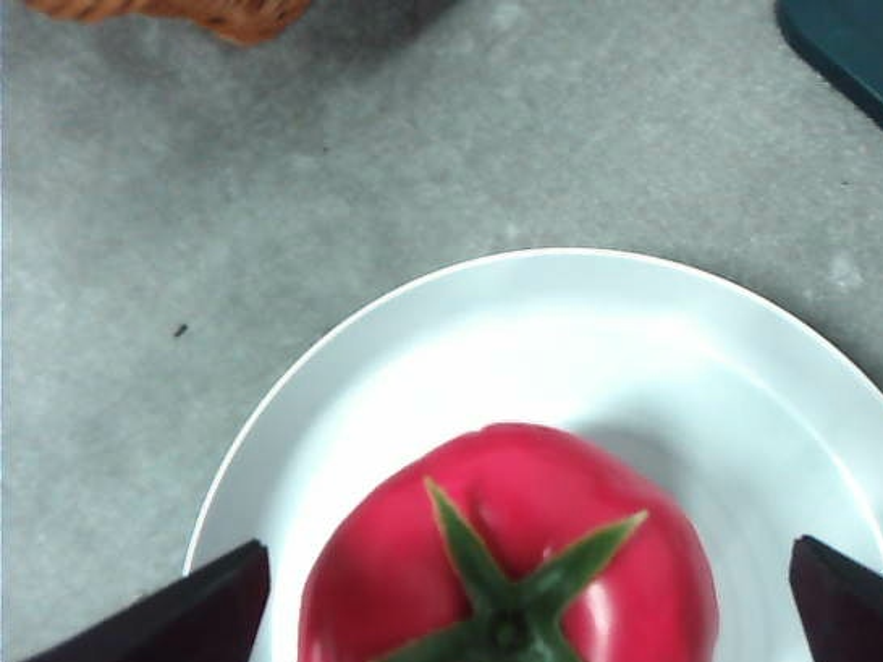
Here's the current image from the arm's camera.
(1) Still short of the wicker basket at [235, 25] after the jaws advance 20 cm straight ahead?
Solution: no
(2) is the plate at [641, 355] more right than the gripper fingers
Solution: yes
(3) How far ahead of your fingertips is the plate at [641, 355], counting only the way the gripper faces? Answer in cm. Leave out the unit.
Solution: 7.4
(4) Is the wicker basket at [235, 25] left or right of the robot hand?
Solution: left
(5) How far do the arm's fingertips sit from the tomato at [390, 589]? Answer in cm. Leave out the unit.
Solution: 2.6
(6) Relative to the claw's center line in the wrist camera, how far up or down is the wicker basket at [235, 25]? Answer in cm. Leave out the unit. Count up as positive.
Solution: 9.4
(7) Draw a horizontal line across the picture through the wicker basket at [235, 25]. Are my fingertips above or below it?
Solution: below
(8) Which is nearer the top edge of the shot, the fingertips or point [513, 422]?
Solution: point [513, 422]
